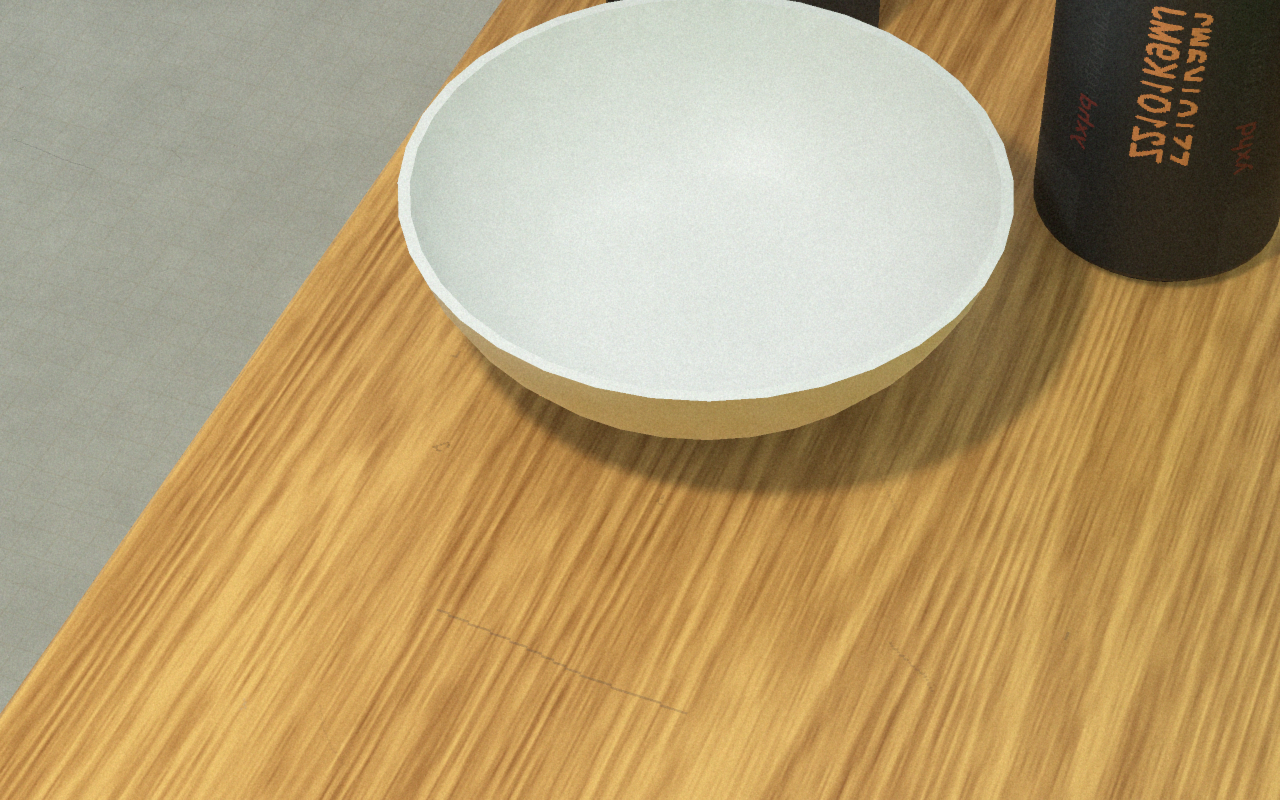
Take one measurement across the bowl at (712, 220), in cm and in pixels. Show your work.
Actual size ≈ 14.9 cm
Edges: (400, 220), (1011, 220)
Size in the image = 1011 − 400 = 611 px
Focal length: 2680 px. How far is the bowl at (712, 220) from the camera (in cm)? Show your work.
Depth = focal length × actual size / size in the image = 2680 × 14.9 / 611 = 65.4 cm
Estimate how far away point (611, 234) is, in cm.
71.6
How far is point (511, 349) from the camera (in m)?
0.624
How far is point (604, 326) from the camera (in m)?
0.693
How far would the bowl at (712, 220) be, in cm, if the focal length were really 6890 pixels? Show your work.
Depth = focal length × actual size / size in the image = 6890 × 14.9 / 611 = 168.0 cm
